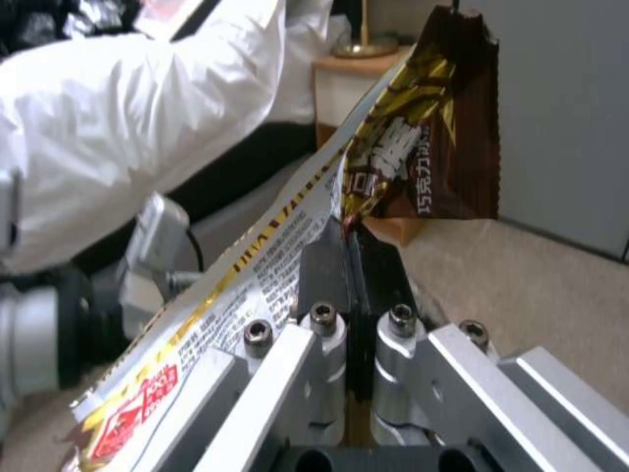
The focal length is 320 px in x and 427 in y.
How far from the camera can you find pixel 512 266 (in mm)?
1019

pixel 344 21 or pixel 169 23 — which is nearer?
pixel 169 23

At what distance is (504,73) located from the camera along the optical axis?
40.83 inches

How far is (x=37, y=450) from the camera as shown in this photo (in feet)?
2.334

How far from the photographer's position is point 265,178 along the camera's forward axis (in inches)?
44.46

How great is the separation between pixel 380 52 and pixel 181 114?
66.1 cm

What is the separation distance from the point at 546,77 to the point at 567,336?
59.2 centimetres

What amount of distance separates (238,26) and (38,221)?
1.956 ft

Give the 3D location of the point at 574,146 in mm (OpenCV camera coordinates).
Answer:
(826, -214, 989)

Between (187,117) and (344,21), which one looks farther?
(344,21)

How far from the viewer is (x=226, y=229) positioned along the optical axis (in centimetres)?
101.2

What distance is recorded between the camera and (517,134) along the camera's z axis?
1087mm

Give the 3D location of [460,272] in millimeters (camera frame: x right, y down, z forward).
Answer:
(473, 87, 1020)

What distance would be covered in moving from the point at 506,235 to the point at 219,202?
1006 millimetres

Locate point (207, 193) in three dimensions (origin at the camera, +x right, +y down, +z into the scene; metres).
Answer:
(-0.325, -0.100, 0.970)

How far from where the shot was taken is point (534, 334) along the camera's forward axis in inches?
32.31

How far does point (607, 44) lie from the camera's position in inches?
33.55

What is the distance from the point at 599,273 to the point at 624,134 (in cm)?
31.2

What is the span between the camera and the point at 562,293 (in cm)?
91.5

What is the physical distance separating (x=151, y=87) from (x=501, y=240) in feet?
3.785

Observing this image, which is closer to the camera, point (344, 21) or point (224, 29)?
point (224, 29)
